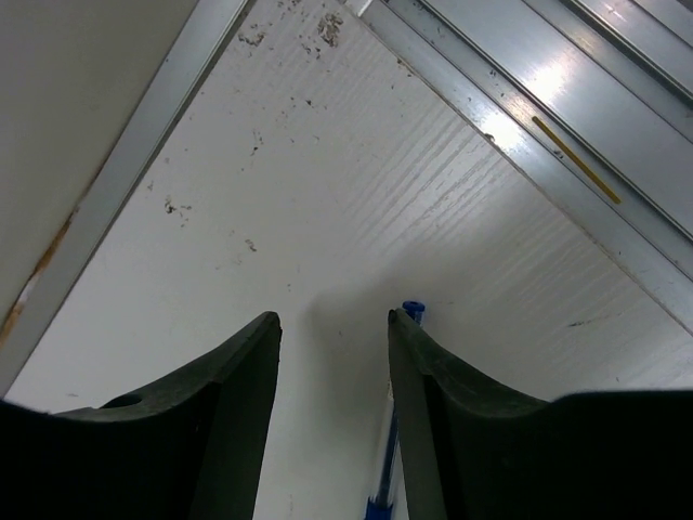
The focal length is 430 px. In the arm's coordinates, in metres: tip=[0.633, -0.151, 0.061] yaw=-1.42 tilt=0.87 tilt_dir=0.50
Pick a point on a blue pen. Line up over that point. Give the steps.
Blue pen: at (381, 501)
Going straight down, the gripper lands at: (356, 307)
Error right in the image ≈ 0.009 m
Error up in the image ≈ -0.081 m
Image right, in the arm's axes = (cos(yaw), sin(yaw)) = (cos(-1.42), sin(-1.42)) = (0.150, -0.989)
Image up, in the arm's axes = (-sin(yaw), cos(yaw)) = (0.989, 0.150)
Move = error right × image right + error up × image up = 0.009 × (0.150, -0.989) + (-0.081) × (0.989, 0.150) = (-0.079, -0.021) m
New position = tip + move = (0.633, -0.151) + (-0.079, -0.021) = (0.554, -0.172) m
Length of the move = √((-0.079)² + (-0.021)²) = 0.082 m
Lined up to begin with (within 0.02 m)? 0.082 ≥ 0.02, so no
